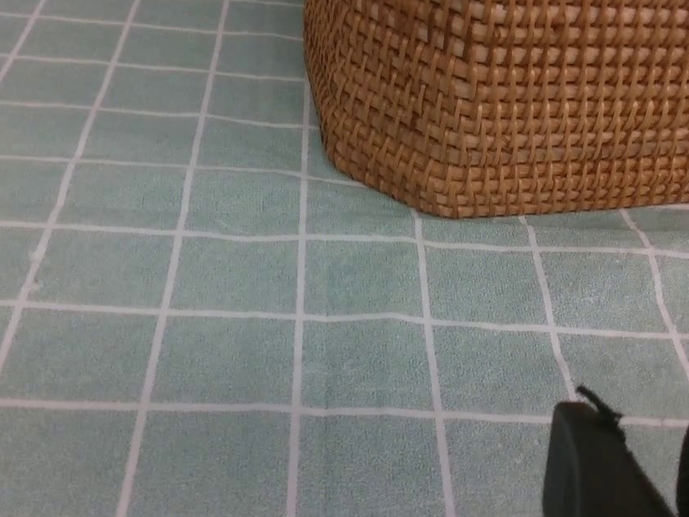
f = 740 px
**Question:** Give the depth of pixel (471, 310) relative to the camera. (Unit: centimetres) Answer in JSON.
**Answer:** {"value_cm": 27.6}

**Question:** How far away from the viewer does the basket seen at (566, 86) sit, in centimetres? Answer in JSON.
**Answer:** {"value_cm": 27.9}

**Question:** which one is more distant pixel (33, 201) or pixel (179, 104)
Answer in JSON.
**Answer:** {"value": "pixel (179, 104)"}

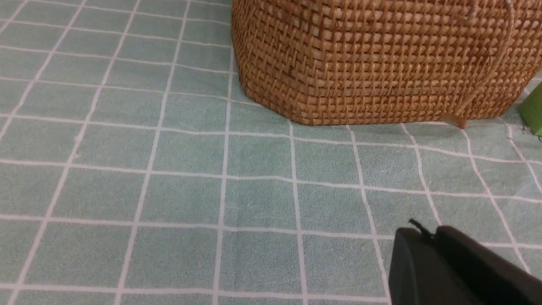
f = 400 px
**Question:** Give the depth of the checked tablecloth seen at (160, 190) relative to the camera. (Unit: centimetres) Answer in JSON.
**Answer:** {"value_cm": 24.5}

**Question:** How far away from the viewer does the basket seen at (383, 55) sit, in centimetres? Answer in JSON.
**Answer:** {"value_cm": 28.1}

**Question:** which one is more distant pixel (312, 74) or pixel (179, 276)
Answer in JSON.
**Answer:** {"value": "pixel (312, 74)"}

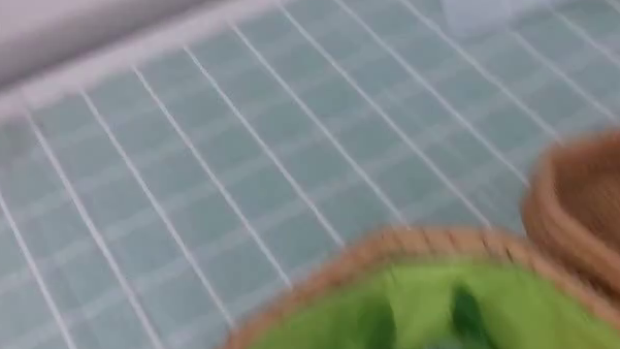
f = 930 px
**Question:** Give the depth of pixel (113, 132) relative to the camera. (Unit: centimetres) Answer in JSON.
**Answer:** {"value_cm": 67.5}

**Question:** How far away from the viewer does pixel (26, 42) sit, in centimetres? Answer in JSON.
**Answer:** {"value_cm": 72.5}

